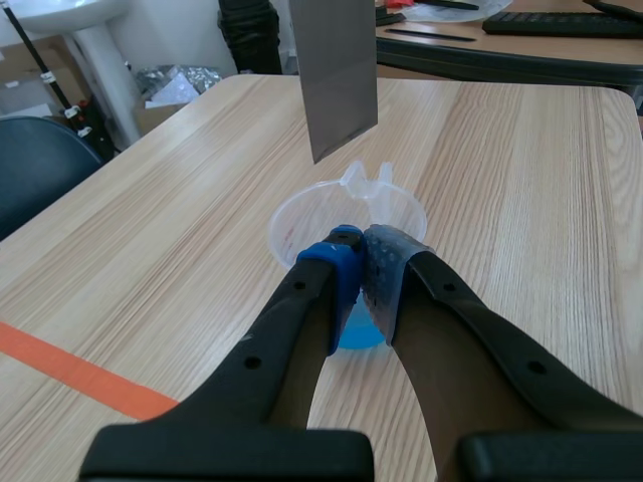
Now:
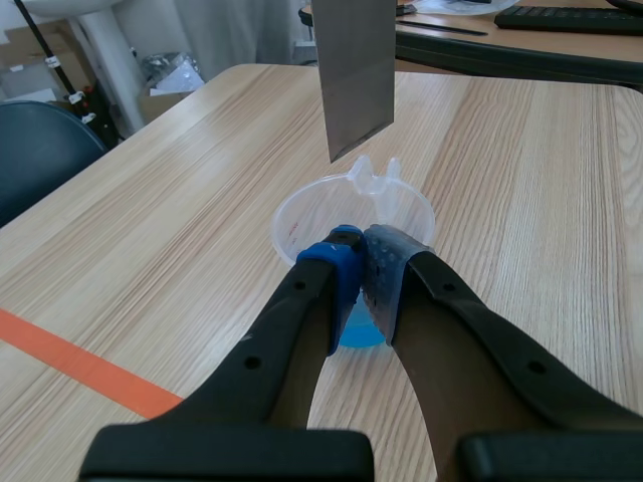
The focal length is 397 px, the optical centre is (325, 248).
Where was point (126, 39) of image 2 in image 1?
[120, 53]
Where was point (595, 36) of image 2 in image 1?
[580, 40]
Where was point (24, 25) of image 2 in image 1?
[19, 42]
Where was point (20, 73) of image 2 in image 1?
[16, 89]
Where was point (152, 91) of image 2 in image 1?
[147, 104]
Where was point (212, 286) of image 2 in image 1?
[210, 294]
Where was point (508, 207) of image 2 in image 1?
[501, 208]
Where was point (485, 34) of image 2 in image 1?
[474, 40]
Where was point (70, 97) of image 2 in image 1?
[66, 112]
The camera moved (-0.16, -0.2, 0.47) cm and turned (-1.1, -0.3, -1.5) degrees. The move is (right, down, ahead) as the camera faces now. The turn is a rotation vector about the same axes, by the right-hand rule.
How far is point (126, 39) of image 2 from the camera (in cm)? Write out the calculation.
Same point in image 1: (120, 53)
Lens distortion: small
Without the rotation = (120, 53) rotated by (1.1, 0.3, 1.5) degrees = (126, 39)
Disparity in x = 126 - 126 = 0 px, too small to triangulate
Depth ≈ 209.2 cm
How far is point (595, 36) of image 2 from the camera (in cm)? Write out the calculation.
Same point in image 1: (580, 40)
Lens distortion: small
Without the rotation = (580, 40) rotated by (1.1, 0.3, 1.5) degrees = (591, 36)
Disparity in x = 591 - 595 = -4 px, too small to triangulate
Depth ≈ 55.5 cm
